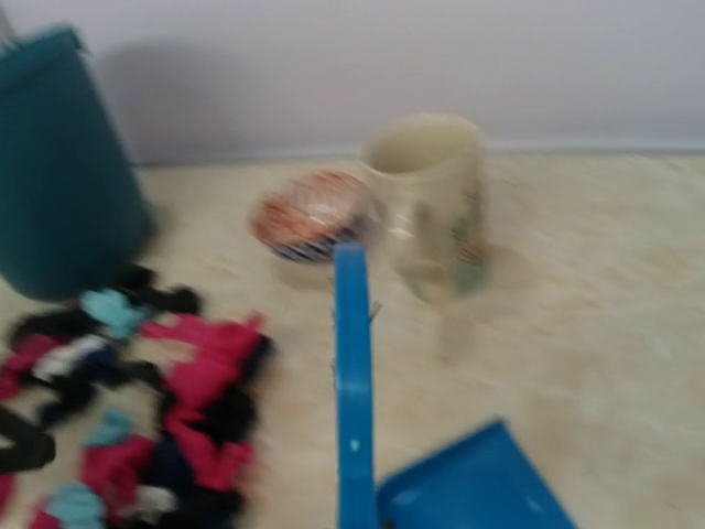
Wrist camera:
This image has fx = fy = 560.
Operator: From the camera's point of view, is the surface at (313, 252) or the surface at (537, 472) farther away?
Robot: the surface at (313, 252)
Operator: From the camera's point of view, is the surface at (68, 158) or the surface at (475, 359) farther away?
Robot: the surface at (68, 158)
Operator: From the camera's point of view, is the surface at (480, 421) or the surface at (530, 74) farther away?
Robot: the surface at (530, 74)
Operator: What's the as-the-crow-flies distance from the surface at (475, 359) to the surface at (313, 252)?
Robot: approximately 18.3 cm
Operator: Say the depth of the surface at (90, 319).
Robot: approximately 55.7 cm
